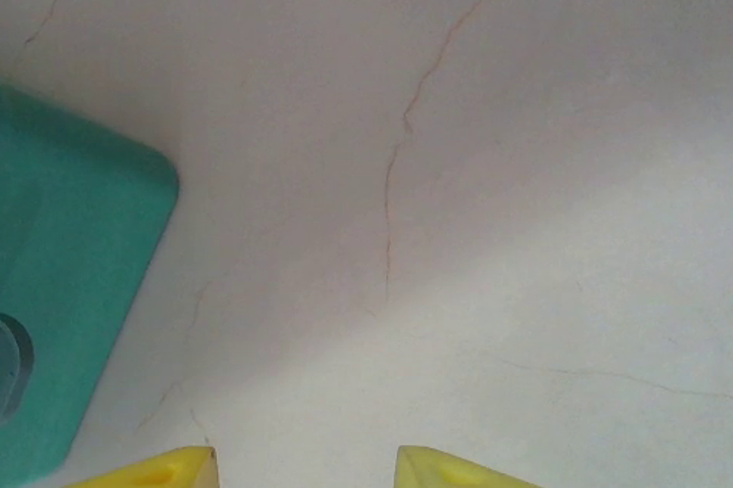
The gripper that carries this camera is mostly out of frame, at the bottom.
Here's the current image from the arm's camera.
What is the depth gap between the gripper fingertips and the bin located at (52,255), along the approach direction only? Tell me briefly.
Answer:
Something like 16.0 cm.
Determine if the bin located at (52,255) is positioned left of the end effector. (Y/N)
Answer:
Y
